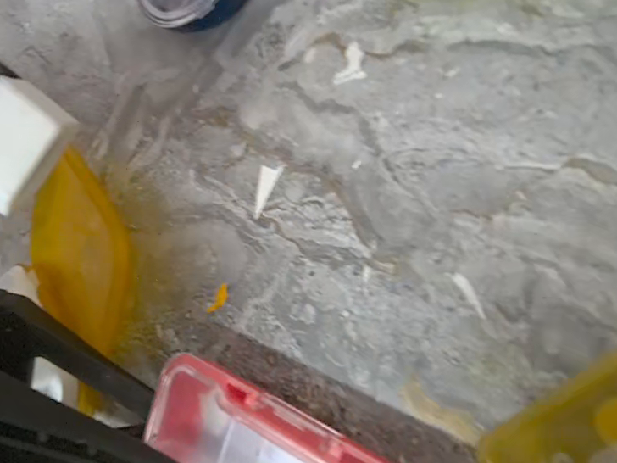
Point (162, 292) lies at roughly 236 mm from the camera.
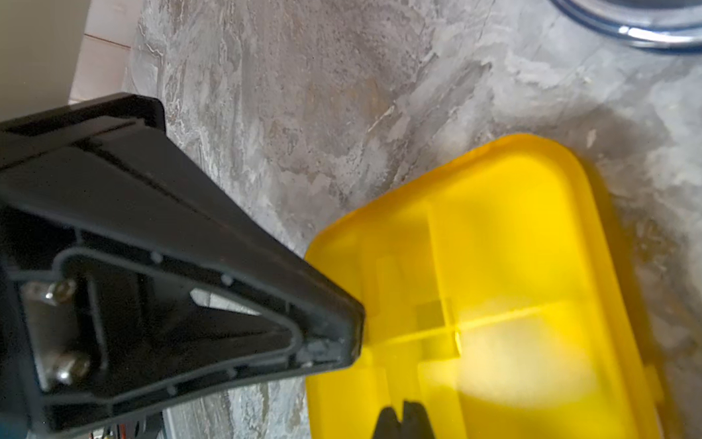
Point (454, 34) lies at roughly 127 mm from the camera.
